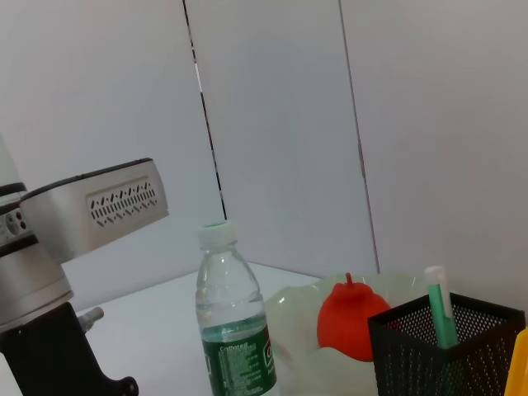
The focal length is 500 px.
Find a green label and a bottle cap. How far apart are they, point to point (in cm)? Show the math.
Green label: pixel (241, 366), depth ≈ 41.9 cm
Bottle cap: pixel (215, 235), depth ≈ 41.8 cm
Gap in the image plane ≈ 11.1 cm
Depth gap = 41.9 - 41.8 = 0.1 cm
Total distance = √(gap in the image plane² + depth gap²) = √(11.1² + 0.1²) = 11.1 cm
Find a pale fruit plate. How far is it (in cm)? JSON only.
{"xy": [323, 370], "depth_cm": 44.7}
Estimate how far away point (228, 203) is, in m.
0.99
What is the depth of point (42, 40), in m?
0.82
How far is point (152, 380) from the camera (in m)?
0.56
